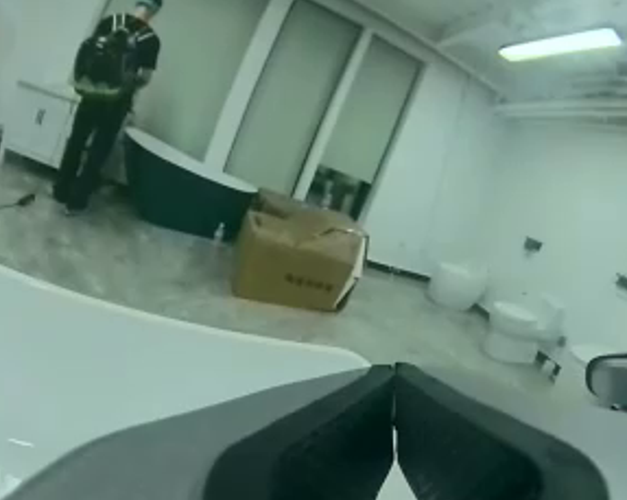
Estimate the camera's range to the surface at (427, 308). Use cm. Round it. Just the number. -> 325
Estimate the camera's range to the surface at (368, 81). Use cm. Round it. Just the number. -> 343
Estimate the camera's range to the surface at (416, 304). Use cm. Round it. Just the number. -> 327
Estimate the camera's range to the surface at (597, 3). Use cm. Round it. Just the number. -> 139
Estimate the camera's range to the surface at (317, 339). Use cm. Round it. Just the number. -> 210
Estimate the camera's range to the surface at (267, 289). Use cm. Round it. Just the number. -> 228
